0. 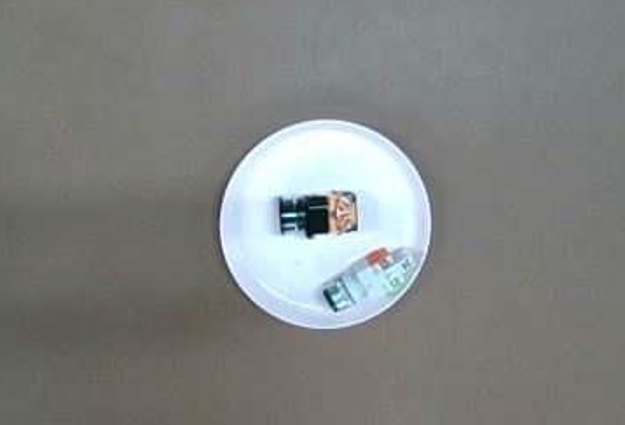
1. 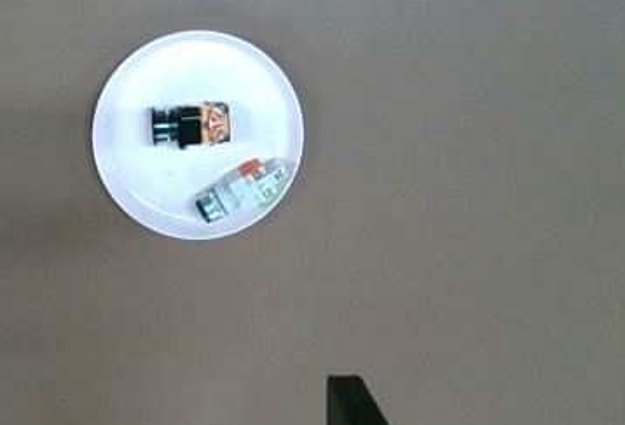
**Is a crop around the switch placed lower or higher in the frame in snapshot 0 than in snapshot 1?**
lower

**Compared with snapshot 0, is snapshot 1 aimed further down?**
yes

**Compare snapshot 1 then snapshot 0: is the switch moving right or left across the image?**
right

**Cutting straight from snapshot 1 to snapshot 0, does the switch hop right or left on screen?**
right

